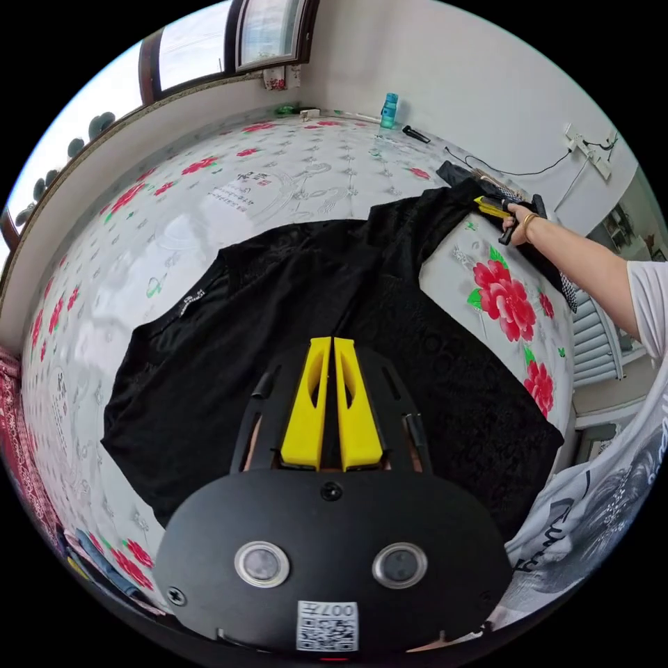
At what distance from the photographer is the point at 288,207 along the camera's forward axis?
0.323m

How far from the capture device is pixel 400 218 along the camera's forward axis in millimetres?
330

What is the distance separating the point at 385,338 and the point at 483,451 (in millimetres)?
214

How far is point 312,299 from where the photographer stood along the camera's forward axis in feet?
0.805

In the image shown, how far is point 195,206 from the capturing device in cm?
31.6

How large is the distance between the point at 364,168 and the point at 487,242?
0.380m

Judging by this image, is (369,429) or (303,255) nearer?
(369,429)

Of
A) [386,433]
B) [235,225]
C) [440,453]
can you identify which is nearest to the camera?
[386,433]

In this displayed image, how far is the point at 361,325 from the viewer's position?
0.239m

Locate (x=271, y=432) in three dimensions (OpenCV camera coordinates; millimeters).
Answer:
(-25, 35, 66)

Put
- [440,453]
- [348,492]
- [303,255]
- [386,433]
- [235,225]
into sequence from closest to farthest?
[348,492] → [386,433] → [440,453] → [303,255] → [235,225]

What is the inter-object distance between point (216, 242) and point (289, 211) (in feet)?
0.476

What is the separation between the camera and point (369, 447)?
0.064 m

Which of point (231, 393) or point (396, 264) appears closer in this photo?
point (231, 393)

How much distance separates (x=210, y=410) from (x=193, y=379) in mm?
46

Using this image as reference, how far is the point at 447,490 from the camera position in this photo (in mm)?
43

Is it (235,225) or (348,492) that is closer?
(348,492)

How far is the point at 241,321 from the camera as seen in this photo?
0.228 meters

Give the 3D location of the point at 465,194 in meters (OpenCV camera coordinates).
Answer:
(0.355, -0.397, 0.381)

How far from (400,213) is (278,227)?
240 mm

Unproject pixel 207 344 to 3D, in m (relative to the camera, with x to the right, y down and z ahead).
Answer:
(-0.163, 0.008, 0.213)

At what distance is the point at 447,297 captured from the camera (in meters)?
0.281

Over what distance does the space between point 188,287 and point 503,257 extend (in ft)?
2.137
